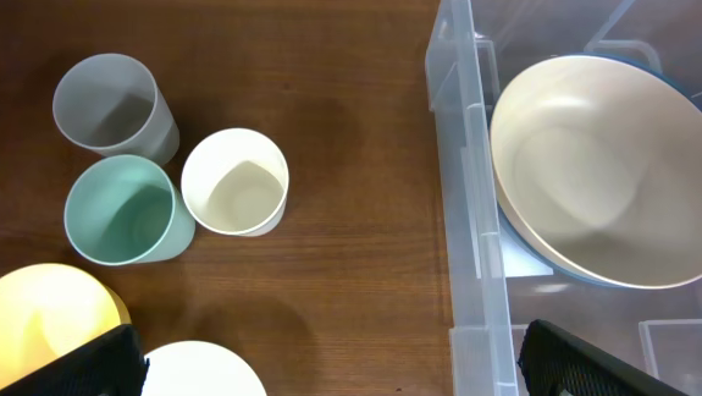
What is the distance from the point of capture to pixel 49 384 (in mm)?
63

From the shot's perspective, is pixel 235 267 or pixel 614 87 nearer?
pixel 235 267

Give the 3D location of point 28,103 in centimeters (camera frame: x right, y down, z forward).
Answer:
(-31.2, -9.2, 37.0)

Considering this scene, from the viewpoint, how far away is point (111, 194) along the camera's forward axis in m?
0.304

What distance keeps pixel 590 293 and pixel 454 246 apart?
133 millimetres

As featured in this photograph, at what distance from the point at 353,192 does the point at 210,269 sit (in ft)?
0.478

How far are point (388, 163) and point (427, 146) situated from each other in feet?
0.140

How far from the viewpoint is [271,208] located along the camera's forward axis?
1.176 ft

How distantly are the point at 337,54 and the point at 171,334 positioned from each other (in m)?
0.307

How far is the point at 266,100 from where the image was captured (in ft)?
1.273

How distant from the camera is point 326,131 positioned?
0.385 meters

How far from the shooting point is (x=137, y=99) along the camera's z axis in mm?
342

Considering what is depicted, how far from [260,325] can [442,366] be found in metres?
0.160

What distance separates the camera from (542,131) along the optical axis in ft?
1.229

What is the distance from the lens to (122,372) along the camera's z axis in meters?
0.084

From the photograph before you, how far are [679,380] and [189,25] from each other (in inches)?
22.29

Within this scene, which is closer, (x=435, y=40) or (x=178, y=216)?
(x=178, y=216)

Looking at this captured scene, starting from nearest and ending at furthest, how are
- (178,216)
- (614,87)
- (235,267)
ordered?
(178,216) < (235,267) < (614,87)

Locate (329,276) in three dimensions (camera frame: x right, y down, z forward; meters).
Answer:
(-0.020, 0.070, 0.350)

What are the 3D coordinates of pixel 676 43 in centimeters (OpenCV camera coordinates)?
(31.8, -15.1, 39.6)

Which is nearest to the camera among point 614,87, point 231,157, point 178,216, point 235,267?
point 178,216

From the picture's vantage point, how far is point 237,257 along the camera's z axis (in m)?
0.349
